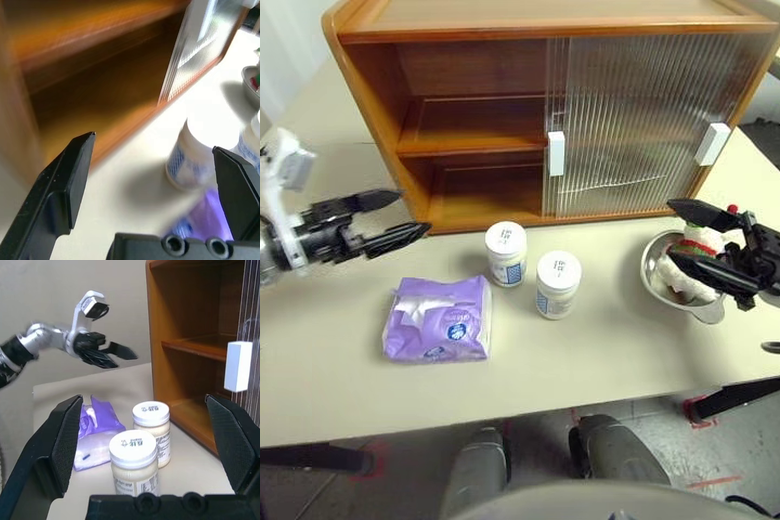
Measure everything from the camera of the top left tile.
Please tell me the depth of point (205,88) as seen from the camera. Approximately 40.5 cm.
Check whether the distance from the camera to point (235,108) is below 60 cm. yep
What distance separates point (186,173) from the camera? I'd say 22.6 cm.
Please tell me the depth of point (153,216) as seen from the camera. About 22.0 cm.
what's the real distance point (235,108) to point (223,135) Around 20.0 cm, point to point.
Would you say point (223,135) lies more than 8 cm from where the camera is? yep
